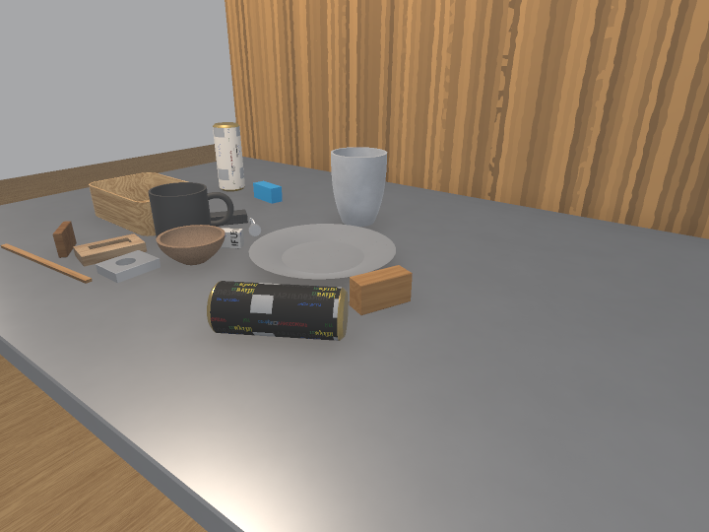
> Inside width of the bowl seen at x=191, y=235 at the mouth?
3.2in.
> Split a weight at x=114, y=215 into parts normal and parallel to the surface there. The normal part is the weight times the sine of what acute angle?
0°.
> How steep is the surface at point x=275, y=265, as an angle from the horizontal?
17°.
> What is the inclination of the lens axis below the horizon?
24°.
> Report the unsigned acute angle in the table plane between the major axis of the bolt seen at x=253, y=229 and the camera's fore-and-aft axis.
17°.
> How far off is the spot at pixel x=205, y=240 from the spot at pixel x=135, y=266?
4.1in.
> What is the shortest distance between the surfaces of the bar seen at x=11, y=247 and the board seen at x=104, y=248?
0.7in.
